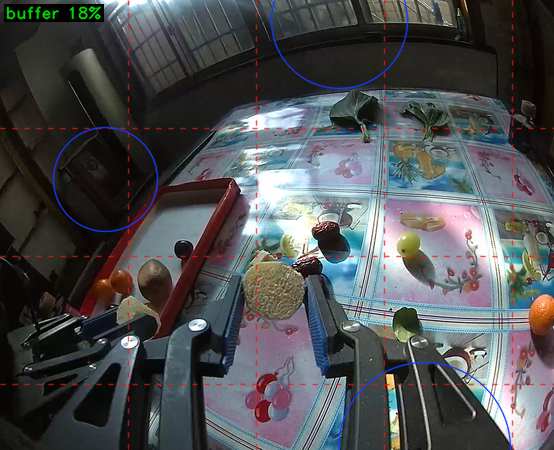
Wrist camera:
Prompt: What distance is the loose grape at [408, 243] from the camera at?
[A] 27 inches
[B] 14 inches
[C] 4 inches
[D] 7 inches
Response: [D]

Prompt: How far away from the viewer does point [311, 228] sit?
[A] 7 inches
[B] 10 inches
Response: [B]

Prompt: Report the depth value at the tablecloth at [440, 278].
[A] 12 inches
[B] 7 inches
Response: [B]

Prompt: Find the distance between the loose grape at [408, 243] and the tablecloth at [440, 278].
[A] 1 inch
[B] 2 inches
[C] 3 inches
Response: [B]

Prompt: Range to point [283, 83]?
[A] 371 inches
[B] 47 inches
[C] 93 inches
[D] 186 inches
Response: [B]

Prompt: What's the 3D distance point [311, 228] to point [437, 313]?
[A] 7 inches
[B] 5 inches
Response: [A]

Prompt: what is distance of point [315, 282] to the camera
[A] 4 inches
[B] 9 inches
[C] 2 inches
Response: [A]

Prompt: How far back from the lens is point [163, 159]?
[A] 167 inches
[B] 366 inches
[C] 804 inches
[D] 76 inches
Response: [D]

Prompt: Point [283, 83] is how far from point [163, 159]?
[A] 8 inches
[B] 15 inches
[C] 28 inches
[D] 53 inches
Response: [D]

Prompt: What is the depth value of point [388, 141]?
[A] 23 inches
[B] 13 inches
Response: [B]

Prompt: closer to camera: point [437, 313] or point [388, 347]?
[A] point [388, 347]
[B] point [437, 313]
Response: [A]

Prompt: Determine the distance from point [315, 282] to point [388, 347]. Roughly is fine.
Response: 2 inches.

